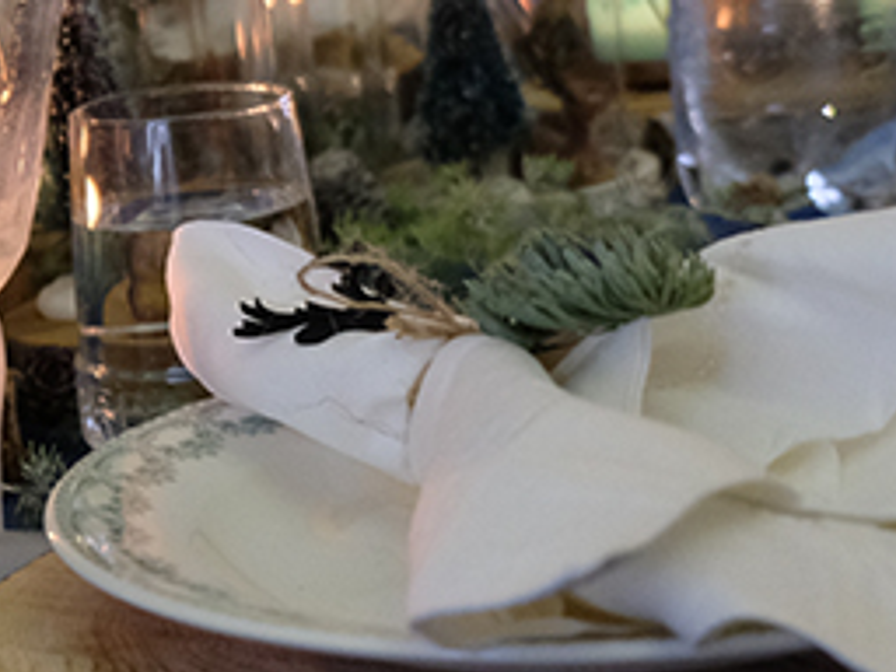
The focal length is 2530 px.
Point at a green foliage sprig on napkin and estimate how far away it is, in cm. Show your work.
Pixel: (537, 250)
Edges: (341, 222), (712, 281)
Span in the image = √((712 − 341)² + (281 − 222)²) = 376 px
Real span ≈ 10.0 cm
Distance from the camera = focal length × real span ÷ span in the image = 2530 × 10.0 ÷ 376 = 67.3 cm
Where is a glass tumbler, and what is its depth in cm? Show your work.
Pixel: (145, 215)
Edges: (82, 435), (229, 85)
Span in the image = √((229 − 82)² + (435 − 85)²) = 380 px
Real span ≈ 11.8 cm
Distance from the camera = focal length × real span ÷ span in the image = 2530 × 11.8 ÷ 380 = 78.6 cm
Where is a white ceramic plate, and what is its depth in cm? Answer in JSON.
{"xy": [320, 551], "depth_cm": 63.4}
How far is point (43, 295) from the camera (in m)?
0.943
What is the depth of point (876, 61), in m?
1.044
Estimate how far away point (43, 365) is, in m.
0.895
